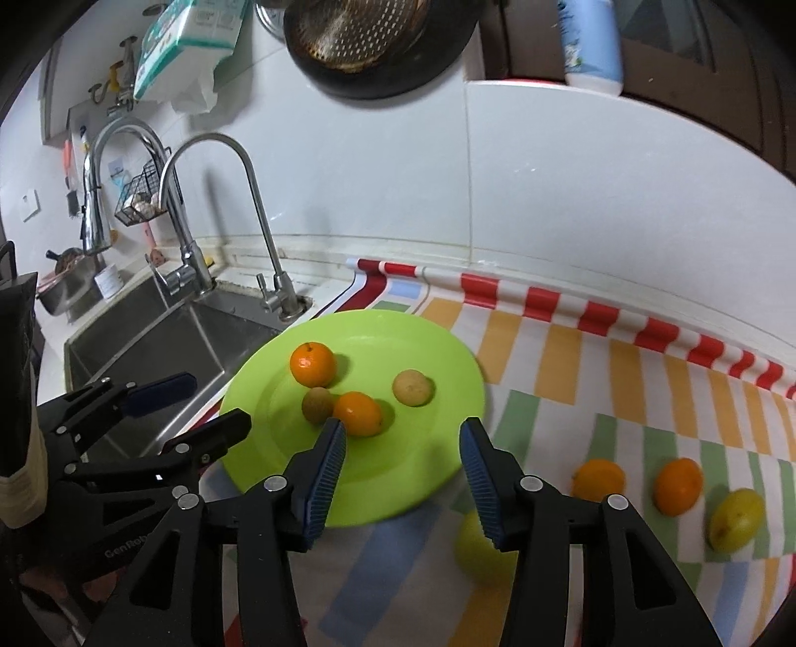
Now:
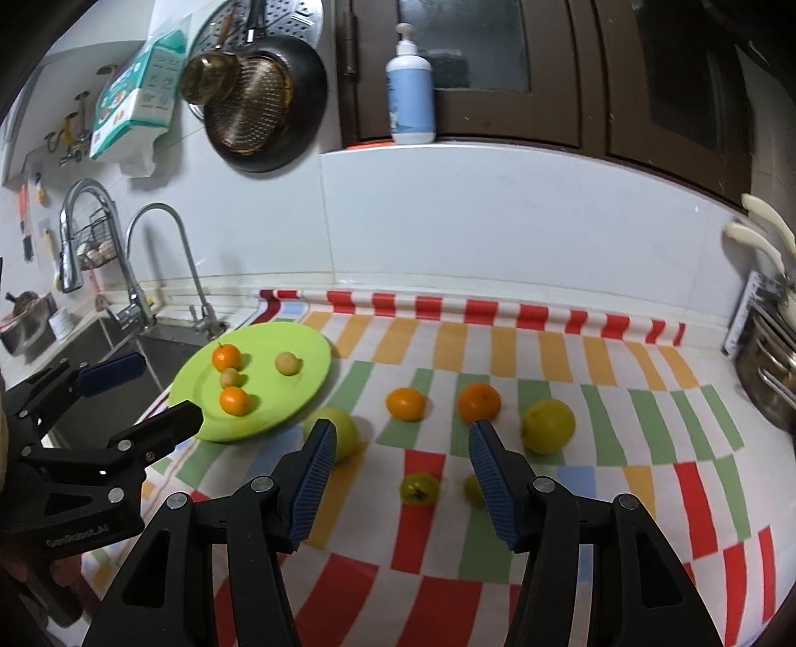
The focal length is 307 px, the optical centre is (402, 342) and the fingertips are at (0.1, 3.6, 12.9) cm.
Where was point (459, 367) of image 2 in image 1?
[643, 416]
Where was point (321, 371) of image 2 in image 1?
[470, 405]
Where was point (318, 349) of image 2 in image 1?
[462, 369]
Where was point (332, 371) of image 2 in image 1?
[488, 408]
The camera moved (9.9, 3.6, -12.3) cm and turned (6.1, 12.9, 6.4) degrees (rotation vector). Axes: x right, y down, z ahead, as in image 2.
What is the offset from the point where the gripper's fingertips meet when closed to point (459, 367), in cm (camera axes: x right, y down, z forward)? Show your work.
Match in image 1: (643, 416)
Lens distortion: too large to triangulate
Estimated depth ~ 35.7 cm
Right of the camera ~ 6.8 cm
Down from the camera ~ 2.9 cm
Offset = (right, down, depth) - fingertips = (6.8, 2.9, 35.7) - (0.1, 3.6, 12.9) = (6.7, -0.7, 22.8) cm
Would the fingertips close on that exact spot? no
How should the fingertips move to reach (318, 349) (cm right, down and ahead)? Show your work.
Match in image 1: (462, 369)
Lens distortion: small
With the camera's turn undone = (462, 369) rotated by (-6.1, -12.9, -6.4) degrees = (397, 399)
Disparity in x = 397 - 318 = 79 px
Pixels from centre = 397 - 402 = -5 px
Depth = (focal length * move right - pixels from centre * move ahead) / disparity = (307 * 9.9 - (-5) * (-12.3)) / 79 = (3039.3 - 61.5) / 79 = 2977.8 / 79 = 37.7 cm
Right of the camera ~ -10.5 cm
Down from the camera ~ 0.8 cm
Offset = (right, down, depth) - fingertips = (-10.5, 0.8, 37.7) - (0.1, 3.6, 12.9) = (-10.6, -2.8, 24.8) cm
Would the fingertips close on that exact spot? no
